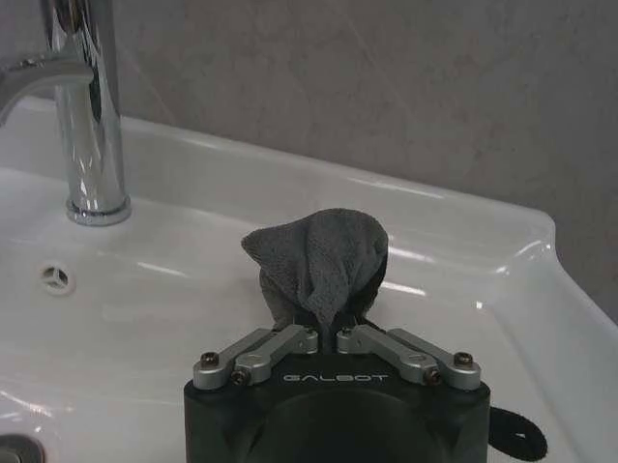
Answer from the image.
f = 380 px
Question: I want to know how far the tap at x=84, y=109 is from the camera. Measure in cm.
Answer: 25.5 cm.

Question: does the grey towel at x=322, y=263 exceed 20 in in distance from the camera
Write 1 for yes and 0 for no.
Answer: 0

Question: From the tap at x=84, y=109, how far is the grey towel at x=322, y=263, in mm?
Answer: 200 mm.

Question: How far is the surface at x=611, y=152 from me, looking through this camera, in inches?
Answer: 13.9 in.

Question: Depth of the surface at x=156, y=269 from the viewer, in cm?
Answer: 28.3 cm.

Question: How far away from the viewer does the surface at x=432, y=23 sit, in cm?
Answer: 30.4 cm.

